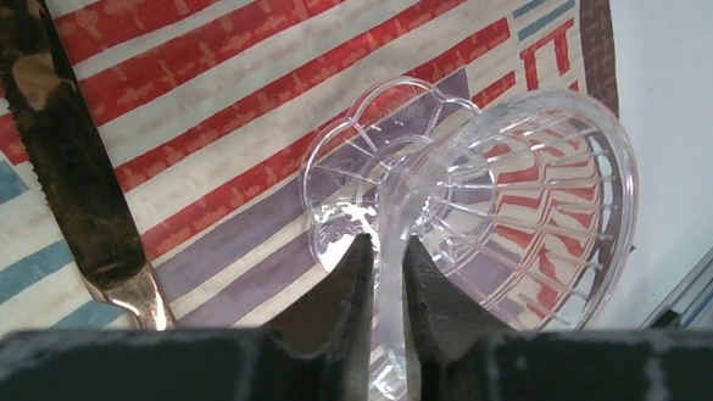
Query: I need to center on the knife. Shift left or right?
Result: Left.
Query: How far is the placemat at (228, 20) from the end of the gripper fingers?
Result: ~3.6 in.
Query: Say the depth of the knife.
Result: ~5.4 in.
